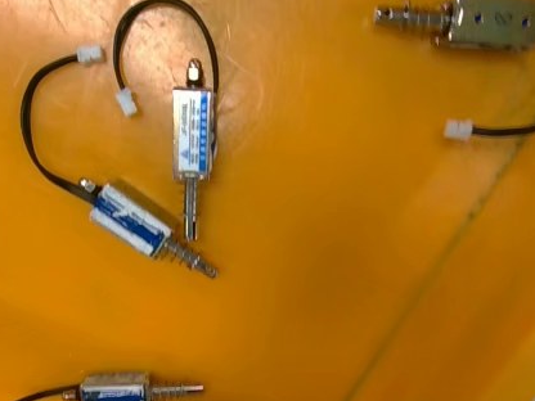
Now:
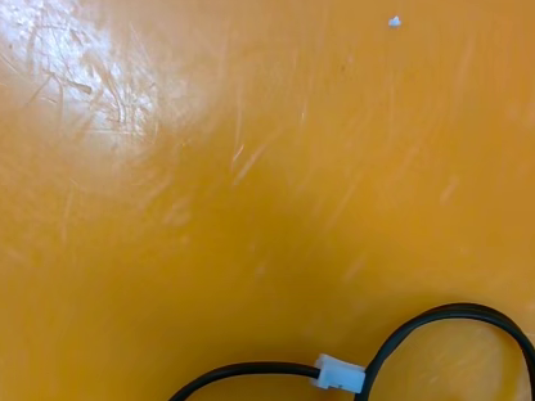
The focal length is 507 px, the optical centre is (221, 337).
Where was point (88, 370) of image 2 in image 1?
out of view
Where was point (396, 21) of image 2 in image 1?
out of view
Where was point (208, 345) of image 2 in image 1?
[40, 57]
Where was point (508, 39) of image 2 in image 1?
out of view
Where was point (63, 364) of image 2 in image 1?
out of view
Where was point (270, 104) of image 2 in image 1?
out of view
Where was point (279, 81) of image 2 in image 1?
out of view
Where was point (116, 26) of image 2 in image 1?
out of view
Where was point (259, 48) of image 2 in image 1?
out of view
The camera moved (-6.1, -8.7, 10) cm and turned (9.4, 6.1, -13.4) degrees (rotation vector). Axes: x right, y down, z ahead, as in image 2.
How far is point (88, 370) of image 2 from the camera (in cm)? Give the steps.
Match in image 1: out of view, so can't triangulate
Depth by eye ≈ 9.0 cm
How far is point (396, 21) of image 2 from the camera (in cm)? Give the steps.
Match in image 1: out of view, so can't triangulate
Depth by eye ≈ 7.8 cm
